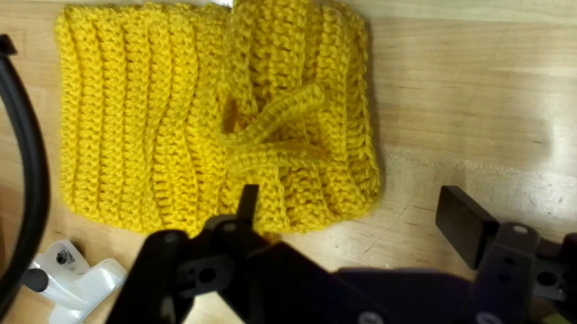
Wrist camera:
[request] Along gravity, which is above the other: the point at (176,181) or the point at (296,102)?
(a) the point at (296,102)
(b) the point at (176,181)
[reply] (a)
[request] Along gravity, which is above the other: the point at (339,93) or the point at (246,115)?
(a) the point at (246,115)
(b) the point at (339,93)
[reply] (a)
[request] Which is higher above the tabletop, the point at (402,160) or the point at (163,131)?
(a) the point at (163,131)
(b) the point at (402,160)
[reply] (a)
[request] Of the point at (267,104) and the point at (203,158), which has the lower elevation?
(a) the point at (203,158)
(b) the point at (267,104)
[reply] (a)
